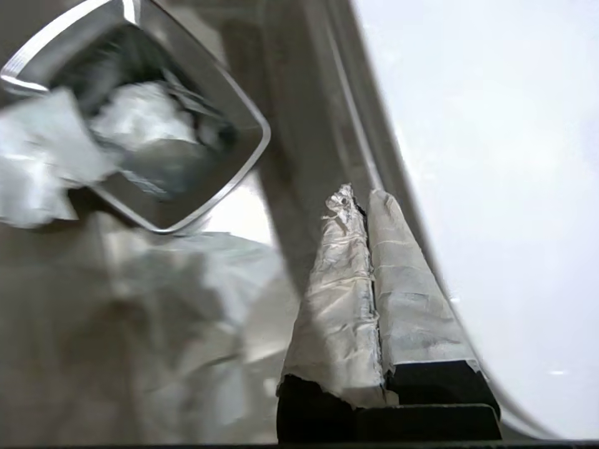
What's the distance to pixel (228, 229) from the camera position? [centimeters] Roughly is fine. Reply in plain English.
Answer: The depth of pixel (228, 229) is 74 cm.
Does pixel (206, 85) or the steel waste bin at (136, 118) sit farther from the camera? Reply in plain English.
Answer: Looking at pixel (206, 85) and the steel waste bin at (136, 118), the one further back is the steel waste bin at (136, 118).
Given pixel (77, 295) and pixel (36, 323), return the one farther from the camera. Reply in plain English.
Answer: Between pixel (36, 323) and pixel (77, 295), the one that lies farther from the camera is pixel (77, 295).
